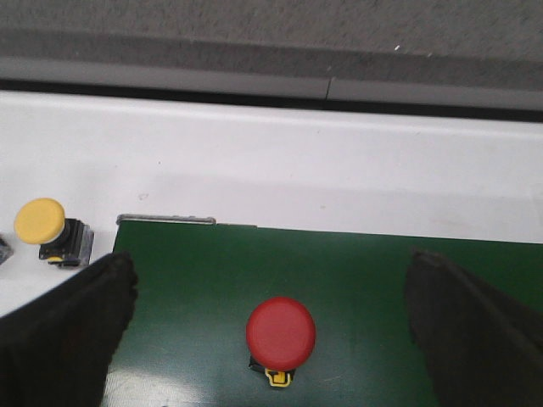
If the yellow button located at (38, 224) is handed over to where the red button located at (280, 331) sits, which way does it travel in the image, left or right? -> right
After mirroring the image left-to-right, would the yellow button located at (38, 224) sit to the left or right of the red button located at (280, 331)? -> right
